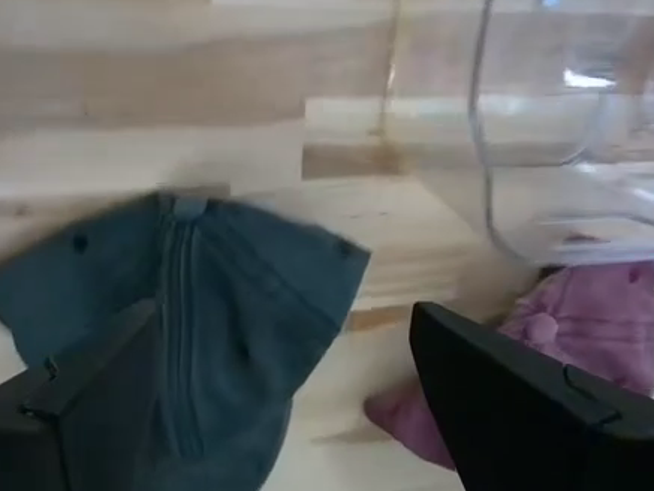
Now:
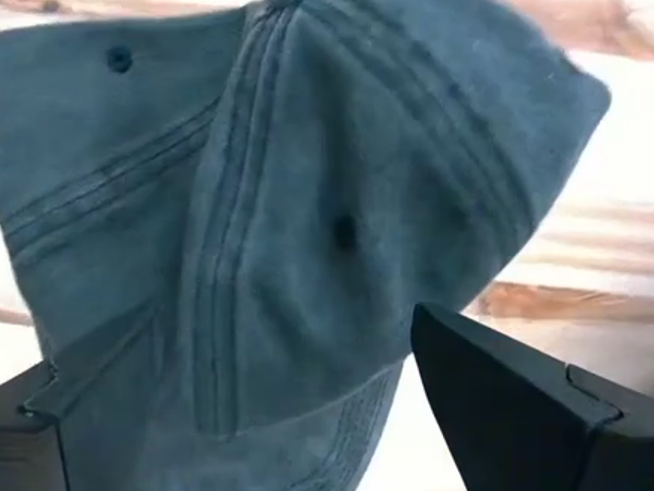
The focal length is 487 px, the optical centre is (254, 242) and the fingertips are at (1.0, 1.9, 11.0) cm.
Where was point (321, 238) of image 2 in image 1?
[232, 357]
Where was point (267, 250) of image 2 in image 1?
[206, 371]
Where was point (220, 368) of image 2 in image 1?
[190, 429]
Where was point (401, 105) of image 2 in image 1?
[264, 292]
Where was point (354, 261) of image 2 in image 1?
[252, 366]
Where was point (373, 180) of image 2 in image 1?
[254, 326]
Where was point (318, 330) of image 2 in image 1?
[241, 404]
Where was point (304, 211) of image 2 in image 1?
[221, 345]
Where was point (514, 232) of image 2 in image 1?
[332, 336]
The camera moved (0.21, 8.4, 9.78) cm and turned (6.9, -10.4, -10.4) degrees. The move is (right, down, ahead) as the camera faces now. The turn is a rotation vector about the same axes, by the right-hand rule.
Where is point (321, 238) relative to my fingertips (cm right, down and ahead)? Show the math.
Same point in image 1: (232, 357)
Lens distortion: small
With the camera's turn undone = (232, 357) rotated by (-6.9, 10.4, 10.4) degrees = (294, 424)
Disparity in y = 424 - 238 = 186 px
Pixels from centre = 424 - 242 = 182 px
Depth = (focal length · move down - pixels from centre · move ahead) / disparity = (487 · 8.4 - 182 · 9.78) / 186 = (4090.8 - 1779.96) / 186 = 2310.84 / 186 = 12.4 cm
Right of the camera = (x - centre x) · depth / focal length = (321 - 254) · 12.4 / 487 = 1.7 cm
Down from the camera = (y - centre y) · depth / focal length = (238 - 242) · 12.4 / 487 = -0.1 cm
From the fingertips = (right, down, depth) - fingertips = (1.7, -0.1, 12.4) - (1.0, 1.9, 11.0) = (0.7, -2.0, 1.4) cm
Would closing now pinch that exact spot? no
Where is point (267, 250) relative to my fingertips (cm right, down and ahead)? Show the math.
Same point in image 1: (206, 371)
Lens distortion: small
With the camera's turn undone = (206, 371) rotated by (-6.9, 10.4, 10.4) degrees = (265, 432)
Disparity in y = 432 - 250 = 182 px
Pixels from centre = 432 - 242 = 190 px
Depth = (focal length · move down - pixels from centre · move ahead) / disparity = (487 · 8.4 - 190 · 9.78) / 182 = (4090.8 - 1858.2) / 182 = 2232.6 / 182 = 12.3 cm
Right of the camera = (x - centre x) · depth / focal length = (267 - 254) · 12.3 / 487 = 0.3 cm
Down from the camera = (y - centre y) · depth / focal length = (250 - 242) · 12.3 / 487 = 0.2 cm
From the fingertips = (right, down, depth) - fingertips = (0.3, 0.2, 12.3) - (1.0, 1.9, 11.0) = (-0.7, -1.7, 1.3) cm
Would closing now pinch that exact spot? no
